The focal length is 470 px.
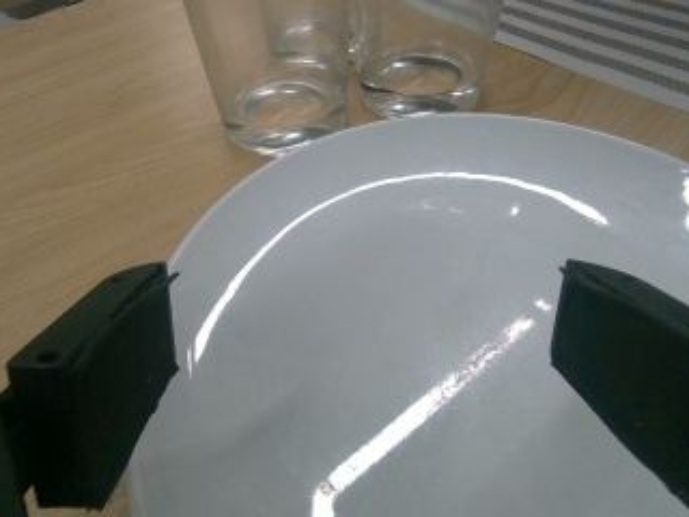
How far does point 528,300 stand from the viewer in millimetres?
157

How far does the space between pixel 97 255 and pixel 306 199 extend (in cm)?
8.9

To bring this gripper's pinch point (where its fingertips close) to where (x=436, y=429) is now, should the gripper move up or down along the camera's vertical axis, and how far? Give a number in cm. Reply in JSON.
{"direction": "down", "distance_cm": 4.0}

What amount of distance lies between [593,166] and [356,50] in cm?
13.9

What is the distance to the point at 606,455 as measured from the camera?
124 millimetres

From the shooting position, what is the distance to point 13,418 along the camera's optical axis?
60mm

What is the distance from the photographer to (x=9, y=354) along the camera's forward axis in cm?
15.5

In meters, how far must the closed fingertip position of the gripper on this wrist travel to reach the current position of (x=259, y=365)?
0.047

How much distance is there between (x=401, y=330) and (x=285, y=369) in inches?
1.53

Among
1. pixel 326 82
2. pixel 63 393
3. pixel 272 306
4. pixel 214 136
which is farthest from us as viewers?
pixel 214 136

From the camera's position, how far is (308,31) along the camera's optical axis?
0.600 feet

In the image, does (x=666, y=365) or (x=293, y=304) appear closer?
(x=666, y=365)

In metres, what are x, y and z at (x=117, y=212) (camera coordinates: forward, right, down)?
(0.202, -0.102, -0.021)

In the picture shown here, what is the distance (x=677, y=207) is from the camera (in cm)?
16.7

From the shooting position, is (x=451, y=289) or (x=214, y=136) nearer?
(x=451, y=289)

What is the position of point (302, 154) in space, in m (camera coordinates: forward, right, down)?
(0.183, -0.017, -0.041)

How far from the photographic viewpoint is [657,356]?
75mm

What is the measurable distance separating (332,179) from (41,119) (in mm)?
191

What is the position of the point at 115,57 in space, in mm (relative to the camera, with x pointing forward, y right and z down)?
(304, -155, -136)

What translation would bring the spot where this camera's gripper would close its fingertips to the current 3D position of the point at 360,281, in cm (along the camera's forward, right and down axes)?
(4.9, 0.3, 0.0)

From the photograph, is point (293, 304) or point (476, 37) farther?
point (476, 37)

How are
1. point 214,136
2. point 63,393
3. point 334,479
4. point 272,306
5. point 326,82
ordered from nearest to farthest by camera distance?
1. point 63,393
2. point 334,479
3. point 272,306
4. point 326,82
5. point 214,136

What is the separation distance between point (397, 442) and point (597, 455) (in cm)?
5.1

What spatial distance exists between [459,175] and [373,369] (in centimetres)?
9.0

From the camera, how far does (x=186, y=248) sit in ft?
0.502

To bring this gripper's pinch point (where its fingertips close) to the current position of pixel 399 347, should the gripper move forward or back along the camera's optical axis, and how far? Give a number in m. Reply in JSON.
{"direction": "forward", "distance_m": 0.033}

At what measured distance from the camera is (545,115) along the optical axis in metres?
0.237
